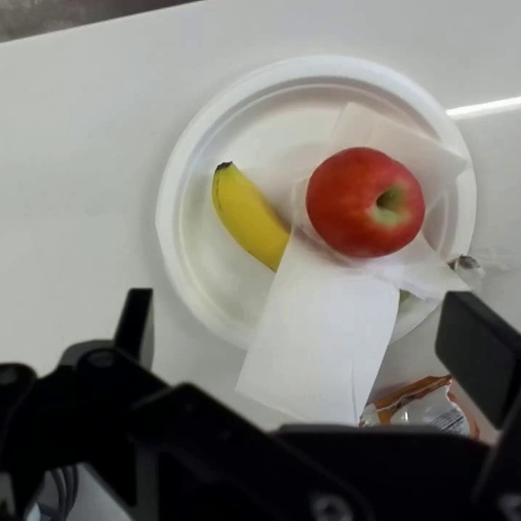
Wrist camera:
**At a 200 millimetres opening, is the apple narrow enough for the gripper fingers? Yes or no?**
yes

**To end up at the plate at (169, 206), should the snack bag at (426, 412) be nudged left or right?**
left

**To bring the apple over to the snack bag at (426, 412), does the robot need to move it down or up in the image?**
down

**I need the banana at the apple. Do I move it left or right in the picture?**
right

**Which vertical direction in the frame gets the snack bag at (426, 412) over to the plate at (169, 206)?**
up

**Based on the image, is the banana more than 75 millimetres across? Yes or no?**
no

